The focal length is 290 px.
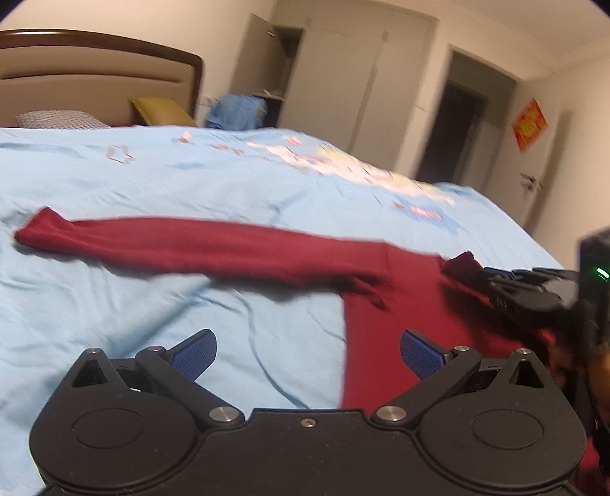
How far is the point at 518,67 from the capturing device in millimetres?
1940

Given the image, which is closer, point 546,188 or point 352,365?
point 352,365

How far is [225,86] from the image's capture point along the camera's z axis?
2.510 meters

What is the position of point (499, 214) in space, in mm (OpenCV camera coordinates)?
(862, -233, 1093)

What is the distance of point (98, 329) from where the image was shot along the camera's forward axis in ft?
0.442

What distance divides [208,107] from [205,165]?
7.882 ft

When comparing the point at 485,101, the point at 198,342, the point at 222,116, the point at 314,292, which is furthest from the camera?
the point at 485,101

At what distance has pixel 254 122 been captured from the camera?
8.445 ft

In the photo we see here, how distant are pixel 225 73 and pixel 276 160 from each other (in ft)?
7.397

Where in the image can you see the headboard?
(95, 72)

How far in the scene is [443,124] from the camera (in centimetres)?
384.9

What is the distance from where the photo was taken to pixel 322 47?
8.421 ft

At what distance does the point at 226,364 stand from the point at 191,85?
2.347 m

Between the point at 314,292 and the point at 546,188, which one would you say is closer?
the point at 314,292

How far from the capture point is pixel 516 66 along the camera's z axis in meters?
1.940

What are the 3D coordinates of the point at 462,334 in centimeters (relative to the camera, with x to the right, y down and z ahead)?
(16.3, 7.5, 27.2)

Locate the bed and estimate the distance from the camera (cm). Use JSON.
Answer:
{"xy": [152, 183], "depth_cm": 44.2}

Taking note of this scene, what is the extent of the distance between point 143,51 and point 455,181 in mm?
4529

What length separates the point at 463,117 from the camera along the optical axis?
373.7 centimetres
